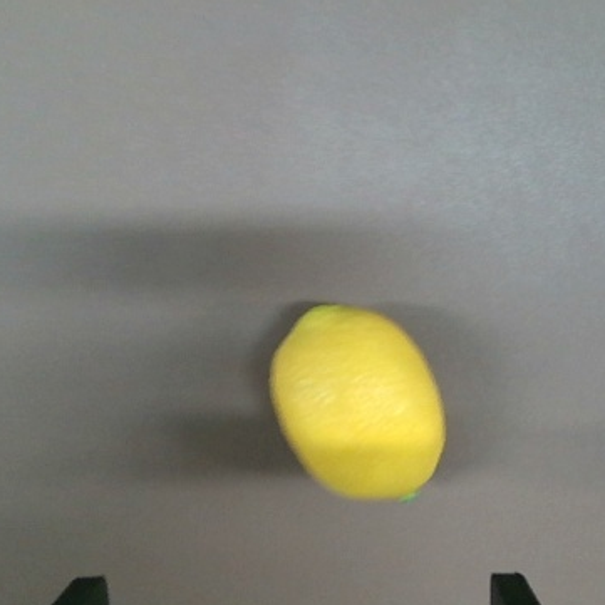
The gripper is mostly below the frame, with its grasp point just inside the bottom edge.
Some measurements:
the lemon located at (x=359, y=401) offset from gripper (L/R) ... 1.7 cm right.
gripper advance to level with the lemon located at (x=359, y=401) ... 8.2 cm.
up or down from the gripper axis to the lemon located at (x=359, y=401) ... Up.
